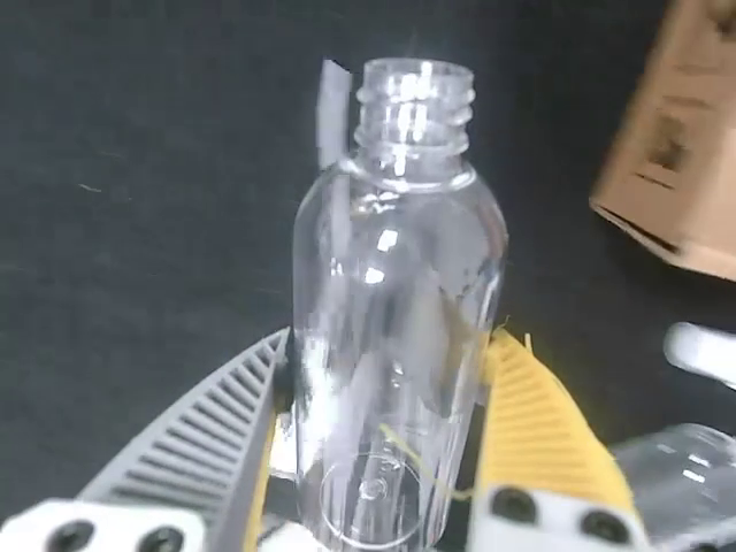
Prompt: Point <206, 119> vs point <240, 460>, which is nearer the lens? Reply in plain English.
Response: In the comparison between point <206, 119> and point <240, 460>, the closer to the camera is point <240, 460>.

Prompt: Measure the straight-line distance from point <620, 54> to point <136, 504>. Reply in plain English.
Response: The Euclidean distance from point <620, 54> to point <136, 504> measures 191 millimetres.

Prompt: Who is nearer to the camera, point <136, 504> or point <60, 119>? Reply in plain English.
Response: Out of point <136, 504> and point <60, 119>, closest to the camera is point <136, 504>.

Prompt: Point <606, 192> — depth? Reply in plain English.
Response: Measured from the camera, point <606, 192> is 187 millimetres away.

